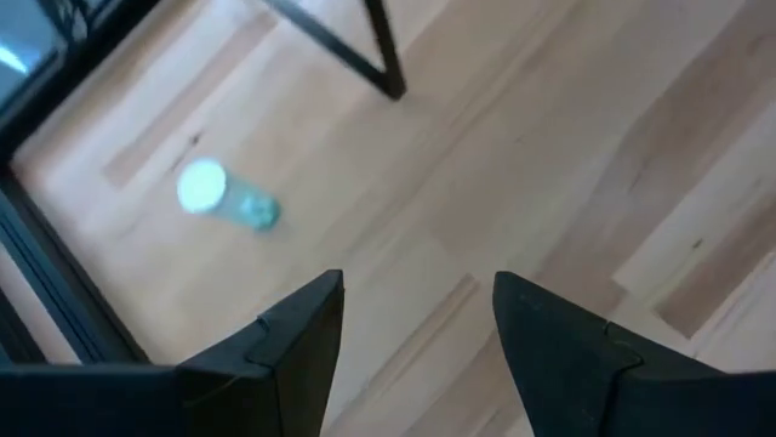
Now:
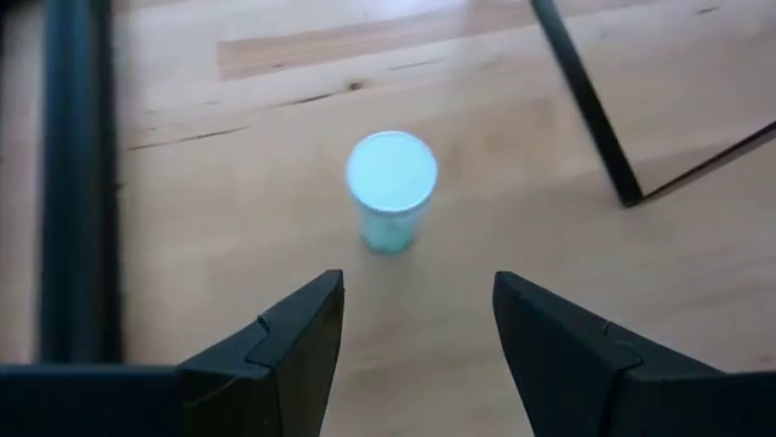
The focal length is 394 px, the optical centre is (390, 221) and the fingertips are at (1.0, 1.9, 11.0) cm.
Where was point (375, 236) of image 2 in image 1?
[252, 221]
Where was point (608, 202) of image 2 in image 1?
[383, 104]
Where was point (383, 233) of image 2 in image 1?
[256, 217]
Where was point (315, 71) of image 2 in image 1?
[168, 144]
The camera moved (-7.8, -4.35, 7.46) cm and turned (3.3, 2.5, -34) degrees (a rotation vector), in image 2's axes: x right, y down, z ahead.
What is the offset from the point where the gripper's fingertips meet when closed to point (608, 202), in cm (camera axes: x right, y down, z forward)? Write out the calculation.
Same point in image 1: (383, 104)
Lens distortion: small
Corrected for the turn = (383, 104) rotated by (-3.3, -2.5, 34) degrees = (426, 138)
Shift in x = 426 − 608 = -182 px
Pixels from centre = 426 − 390 = 36 px
Depth = (focal length × move right − pixels from centre × move ahead) / shift = (394 × (-7.8) − 36 × 7.46) / (-182) = (-3073.2 − 268.56) / (-182) = -3341.76 / (-182) = 18.4 cm
Right of the camera = (x − centre x) × depth / focal length = (608 − 390) × 18.4 / 394 = 10.2 cm
Down from the camera = (y − centre y) × depth / focal length = (202 − 221) × 18.4 / 394 = -0.9 cm
Offset = (right, down, depth) − fingertips = (10.2, -0.9, 18.4) − (1.0, 1.9, 11.0) = (9.2, -2.8, 7.4) cm
Is that point where the fingertips would close? no
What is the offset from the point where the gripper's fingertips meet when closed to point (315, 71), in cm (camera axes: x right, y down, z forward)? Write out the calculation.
Same point in image 1: (168, 144)
Lens distortion: small
Corrected for the turn = (168, 144) rotated by (-3.3, -2.5, 34) degrees = (226, 49)
Shift in x = 226 − 315 = -89 px
Pixels from centre = 226 − 390 = -164 px
Depth = (focal length × move right − pixels from centre × move ahead) / shift = (394 × (-7.8) − (-164) × 7.46) / (-89) = (-3073.2 − (-1223.44)) / (-89) = -1849.76 / (-89) = 20.8 cm
Right of the camera = (x − centre x) × depth / focal length = (315 − 390) × 20.8 / 394 = -4.0 cm
Down from the camera = (y − centre y) × depth / focal length = (71 − 221) × 20.8 / 394 = -7.9 cm
Offset = (right, down, depth) − fingertips = (-4.0, -7.9, 20.8) − (1.0, 1.9, 11.0) = (-5.0, -9.8, 9.8) cm
Is that point where the fingertips would close? no
